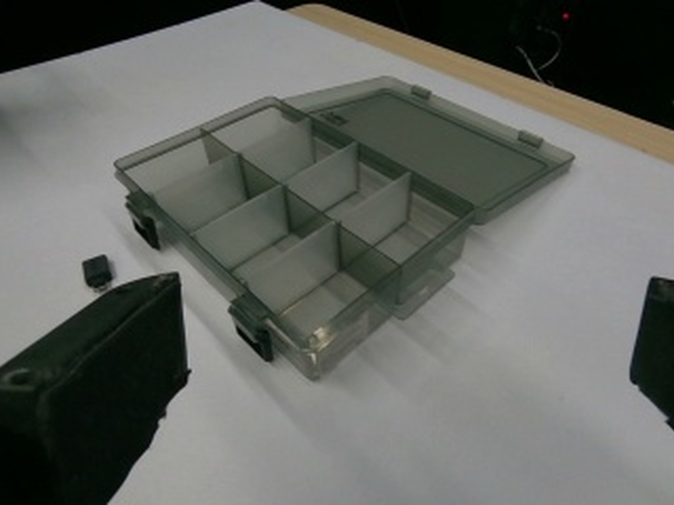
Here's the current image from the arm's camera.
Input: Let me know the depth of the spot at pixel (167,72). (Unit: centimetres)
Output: 49.9
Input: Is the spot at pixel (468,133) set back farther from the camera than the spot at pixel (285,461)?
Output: yep
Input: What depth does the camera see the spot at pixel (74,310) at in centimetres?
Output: 27.6
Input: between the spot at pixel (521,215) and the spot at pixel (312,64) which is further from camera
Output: spot at pixel (312,64)
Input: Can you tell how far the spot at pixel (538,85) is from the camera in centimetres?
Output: 47.8
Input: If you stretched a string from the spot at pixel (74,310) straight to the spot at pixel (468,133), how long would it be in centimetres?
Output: 31.6
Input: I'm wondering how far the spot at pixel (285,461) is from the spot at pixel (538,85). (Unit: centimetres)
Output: 45.4
